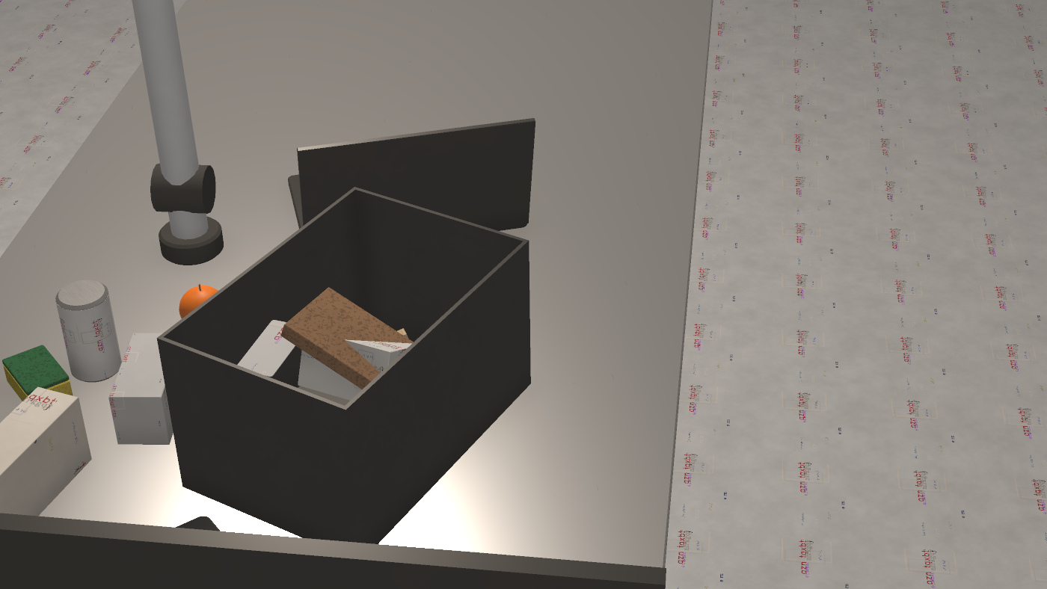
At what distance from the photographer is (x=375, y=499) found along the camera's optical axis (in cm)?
181.8

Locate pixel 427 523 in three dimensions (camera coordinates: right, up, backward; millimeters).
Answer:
(-111, -266, -1882)

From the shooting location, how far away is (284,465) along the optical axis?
1812 mm

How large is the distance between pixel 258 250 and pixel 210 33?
0.759 metres

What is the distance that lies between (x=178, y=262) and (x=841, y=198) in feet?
6.403

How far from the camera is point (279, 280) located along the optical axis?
6.519ft

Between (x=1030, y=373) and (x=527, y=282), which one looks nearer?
(x=527, y=282)

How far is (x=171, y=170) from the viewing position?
2266mm

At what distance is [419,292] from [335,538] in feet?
1.323

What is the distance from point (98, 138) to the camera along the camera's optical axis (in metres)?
2.654

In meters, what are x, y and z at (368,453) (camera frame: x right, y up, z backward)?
(-0.170, -0.174, -1.775)

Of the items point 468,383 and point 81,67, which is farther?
point 81,67

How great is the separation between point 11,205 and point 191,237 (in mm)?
1689

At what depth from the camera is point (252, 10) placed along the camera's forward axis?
3.057m

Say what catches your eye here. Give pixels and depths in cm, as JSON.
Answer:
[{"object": "can", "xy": [89, 330], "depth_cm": 206.3}, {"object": "card", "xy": [268, 350], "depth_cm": 190.3}]

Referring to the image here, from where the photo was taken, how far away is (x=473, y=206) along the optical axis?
235.2 centimetres

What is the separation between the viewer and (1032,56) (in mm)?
4426

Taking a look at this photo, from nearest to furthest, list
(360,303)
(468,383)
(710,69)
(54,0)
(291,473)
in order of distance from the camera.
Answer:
1. (291,473)
2. (468,383)
3. (360,303)
4. (710,69)
5. (54,0)
